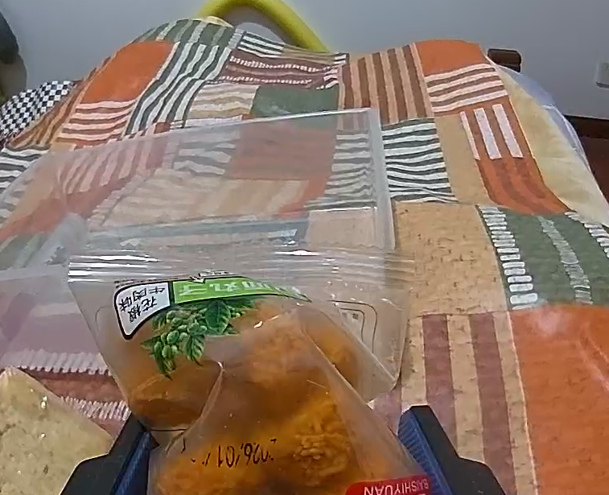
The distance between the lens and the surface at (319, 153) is 12.9 in.
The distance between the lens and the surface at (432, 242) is 11.5 in.
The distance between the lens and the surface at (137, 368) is 3.6 in.
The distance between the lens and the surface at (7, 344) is 9.7 in.
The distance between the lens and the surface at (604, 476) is 6.3 in.
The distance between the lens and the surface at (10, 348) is 9.8 in.
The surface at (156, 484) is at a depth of 3.4 in.
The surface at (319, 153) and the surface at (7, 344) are 9.1 in apart.
